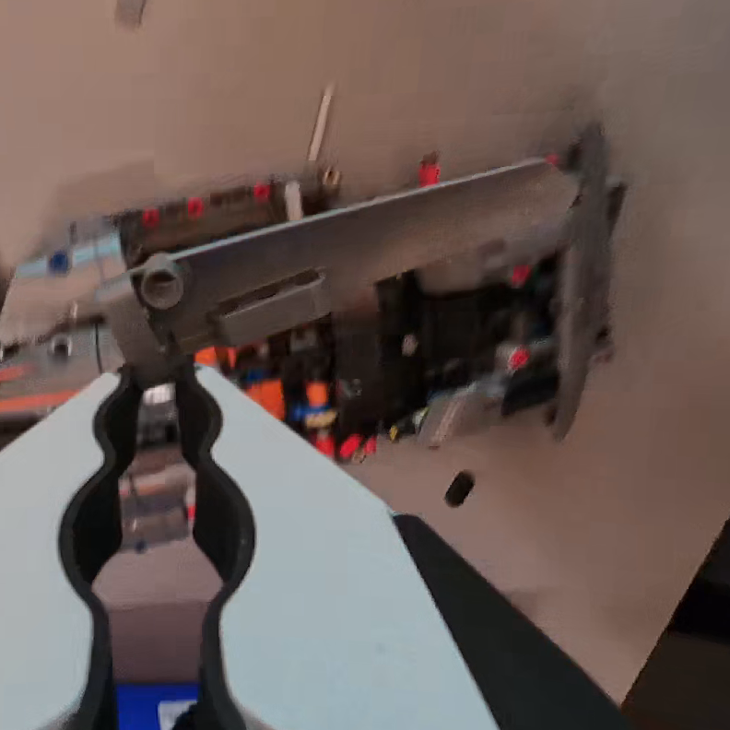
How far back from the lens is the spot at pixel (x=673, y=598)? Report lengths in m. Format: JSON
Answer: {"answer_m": 0.426}
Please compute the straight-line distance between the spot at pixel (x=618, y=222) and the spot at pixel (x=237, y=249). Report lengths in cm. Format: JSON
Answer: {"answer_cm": 22.8}
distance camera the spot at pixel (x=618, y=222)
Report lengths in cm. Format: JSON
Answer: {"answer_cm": 33.2}
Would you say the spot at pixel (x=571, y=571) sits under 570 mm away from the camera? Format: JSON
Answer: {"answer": true}
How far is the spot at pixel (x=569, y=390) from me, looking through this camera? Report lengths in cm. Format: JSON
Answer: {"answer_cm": 30.7}
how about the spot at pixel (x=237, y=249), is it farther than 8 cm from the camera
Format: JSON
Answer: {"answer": true}
